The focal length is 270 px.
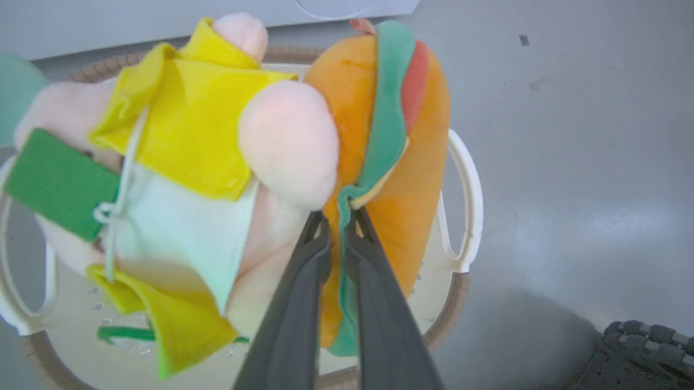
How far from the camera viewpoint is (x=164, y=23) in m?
0.287

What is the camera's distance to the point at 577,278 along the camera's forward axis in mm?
391

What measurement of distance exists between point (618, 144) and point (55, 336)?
734 mm

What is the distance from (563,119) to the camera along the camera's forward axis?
42.1cm

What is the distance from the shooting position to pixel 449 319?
0.649ft

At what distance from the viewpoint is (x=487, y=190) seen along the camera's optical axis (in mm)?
386

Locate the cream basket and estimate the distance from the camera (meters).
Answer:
[458, 281], 0.209 meters

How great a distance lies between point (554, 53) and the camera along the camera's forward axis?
0.434 m

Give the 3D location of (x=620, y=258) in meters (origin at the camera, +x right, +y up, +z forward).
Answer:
(0.447, -0.113, 0.406)

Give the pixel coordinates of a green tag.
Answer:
(60,184)

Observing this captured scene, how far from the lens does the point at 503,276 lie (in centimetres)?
37.5

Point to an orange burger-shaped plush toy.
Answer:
(418,162)

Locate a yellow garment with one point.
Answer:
(205, 119)

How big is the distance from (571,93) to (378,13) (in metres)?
0.356

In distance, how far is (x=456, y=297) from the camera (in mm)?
204

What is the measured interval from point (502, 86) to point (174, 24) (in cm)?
45.9

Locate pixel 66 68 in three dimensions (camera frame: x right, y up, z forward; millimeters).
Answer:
(-344, 150, 310)

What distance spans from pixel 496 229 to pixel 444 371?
20.8cm
